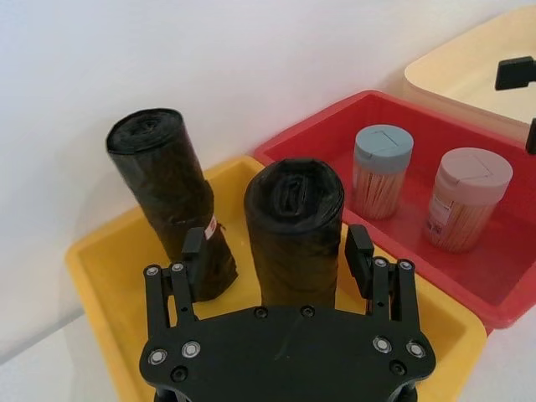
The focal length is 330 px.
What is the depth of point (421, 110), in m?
0.335
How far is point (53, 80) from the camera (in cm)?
20.3
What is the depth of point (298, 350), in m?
0.102
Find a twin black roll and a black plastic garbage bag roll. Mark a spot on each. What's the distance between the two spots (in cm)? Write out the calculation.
Twin black roll: at (163, 185), depth ≈ 18.6 cm
Black plastic garbage bag roll: at (293, 227), depth ≈ 12.3 cm
Gap in the image plane ≈ 7.1 cm
Depth gap = 18.6 − 12.3 = 6.3 cm
Total distance = √(gap in the image plane² + depth gap²) = √(7.1² + 6.3²) = 9.5 cm
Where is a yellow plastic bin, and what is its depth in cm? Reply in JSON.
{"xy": [92, 251], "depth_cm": 25.3}
